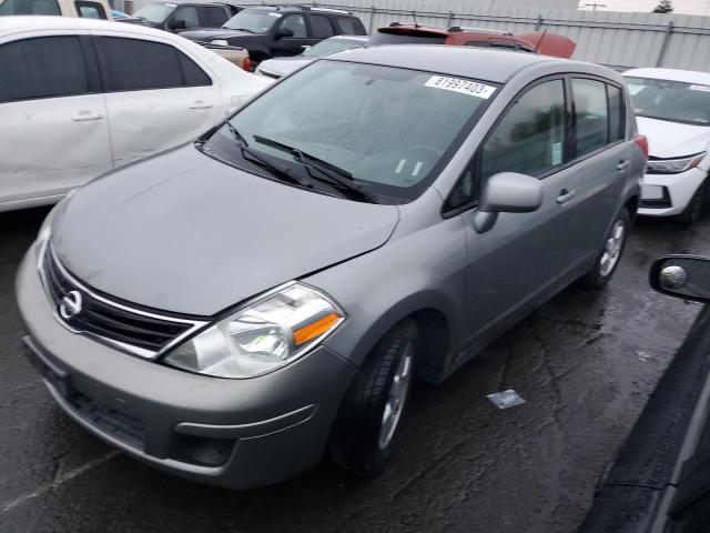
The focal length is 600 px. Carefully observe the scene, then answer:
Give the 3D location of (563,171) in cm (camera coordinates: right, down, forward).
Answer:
(120, -55, 348)

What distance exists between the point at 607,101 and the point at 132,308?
3524 mm

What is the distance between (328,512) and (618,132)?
3.35 meters

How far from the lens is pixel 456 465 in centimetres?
278

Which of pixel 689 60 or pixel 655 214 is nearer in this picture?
pixel 655 214

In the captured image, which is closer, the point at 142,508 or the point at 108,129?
the point at 142,508

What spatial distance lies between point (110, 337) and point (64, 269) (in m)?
0.40

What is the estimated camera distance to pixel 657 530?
3.99 ft

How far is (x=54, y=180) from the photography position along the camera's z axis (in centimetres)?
439

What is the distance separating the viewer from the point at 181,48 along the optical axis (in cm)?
518

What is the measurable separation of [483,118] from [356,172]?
2.18 ft

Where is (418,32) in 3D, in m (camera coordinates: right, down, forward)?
(0.81, -2.95, 7.59)

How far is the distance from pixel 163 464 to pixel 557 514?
1.65 m

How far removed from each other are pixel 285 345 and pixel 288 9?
12.0 m

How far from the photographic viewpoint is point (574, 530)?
8.20 ft

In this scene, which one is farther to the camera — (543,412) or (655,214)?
(655,214)

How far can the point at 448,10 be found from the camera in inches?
698

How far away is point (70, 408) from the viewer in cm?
221

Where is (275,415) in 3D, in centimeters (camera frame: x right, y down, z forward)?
(-26, 50, 200)

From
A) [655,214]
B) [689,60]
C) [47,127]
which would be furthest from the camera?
[689,60]

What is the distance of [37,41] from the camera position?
170 inches

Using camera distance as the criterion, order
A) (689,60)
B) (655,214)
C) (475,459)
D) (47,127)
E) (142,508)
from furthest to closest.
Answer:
(689,60) → (655,214) → (47,127) → (475,459) → (142,508)

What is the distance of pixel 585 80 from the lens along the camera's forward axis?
3.82 metres
